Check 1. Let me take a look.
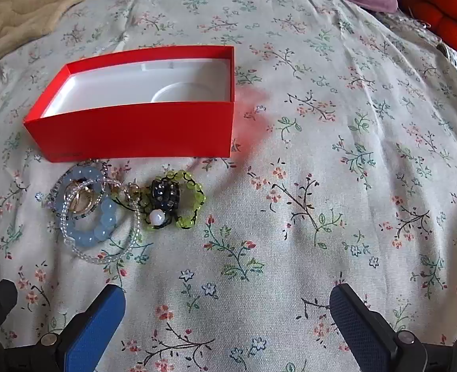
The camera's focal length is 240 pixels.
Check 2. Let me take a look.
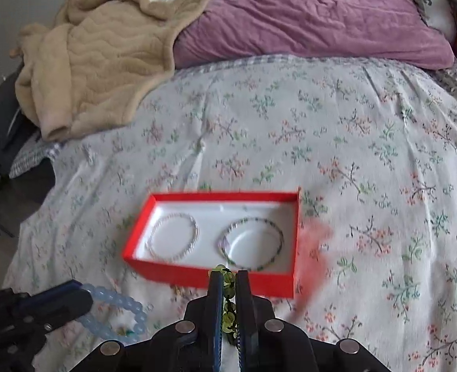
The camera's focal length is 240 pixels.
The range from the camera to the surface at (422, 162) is 26.6 centimeters.
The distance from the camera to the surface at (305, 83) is 41.1 centimeters.
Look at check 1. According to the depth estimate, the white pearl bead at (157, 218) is 17.0 centimeters from the camera.
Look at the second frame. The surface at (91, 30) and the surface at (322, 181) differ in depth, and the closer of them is the surface at (322, 181).
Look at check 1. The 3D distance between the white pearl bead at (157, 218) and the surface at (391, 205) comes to 19.6 centimeters.
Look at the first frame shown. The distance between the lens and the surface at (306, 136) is 20.9 centimeters.
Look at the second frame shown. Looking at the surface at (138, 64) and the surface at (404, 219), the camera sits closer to the surface at (404, 219).
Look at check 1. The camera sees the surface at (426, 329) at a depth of 11.8 centimeters.
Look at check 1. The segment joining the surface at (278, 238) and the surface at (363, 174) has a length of 10.1 centimeters.
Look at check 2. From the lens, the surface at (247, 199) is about 26.2 centimeters away.
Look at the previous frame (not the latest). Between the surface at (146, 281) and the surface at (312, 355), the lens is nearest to the surface at (312, 355).
